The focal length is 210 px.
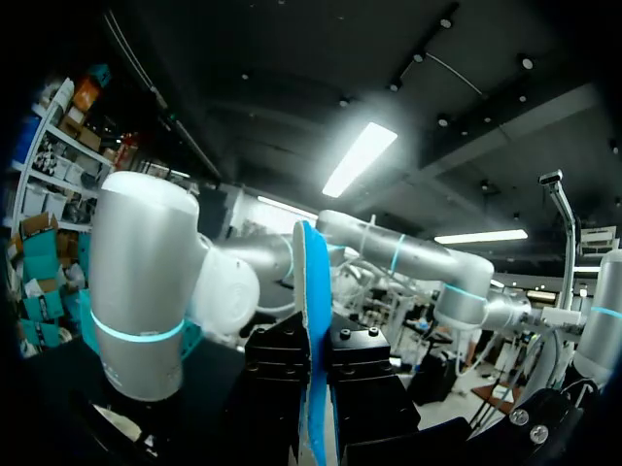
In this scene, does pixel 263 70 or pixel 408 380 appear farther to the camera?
pixel 263 70

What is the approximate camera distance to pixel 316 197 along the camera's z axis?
15.296 feet

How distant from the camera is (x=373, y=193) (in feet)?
11.498

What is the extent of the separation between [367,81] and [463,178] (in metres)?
2.003

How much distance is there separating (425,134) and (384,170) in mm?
1067

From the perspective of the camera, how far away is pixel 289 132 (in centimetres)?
286.7

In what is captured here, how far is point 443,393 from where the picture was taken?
1.332 meters

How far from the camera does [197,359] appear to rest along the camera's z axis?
20.43 inches

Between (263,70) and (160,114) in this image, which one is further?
(160,114)

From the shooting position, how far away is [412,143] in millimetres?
2193

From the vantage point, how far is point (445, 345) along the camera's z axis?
5.827 ft

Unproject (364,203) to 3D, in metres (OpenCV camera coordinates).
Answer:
(0.939, -0.687, 3.878)

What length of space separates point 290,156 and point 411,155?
85.17 inches

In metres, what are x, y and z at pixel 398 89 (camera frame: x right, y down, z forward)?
(0.826, -1.495, 1.537)

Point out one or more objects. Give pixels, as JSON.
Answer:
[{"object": "insole", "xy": [313, 311]}]

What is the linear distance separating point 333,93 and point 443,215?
293.8 cm

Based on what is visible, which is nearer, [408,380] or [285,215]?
[408,380]

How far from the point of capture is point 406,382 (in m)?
1.578
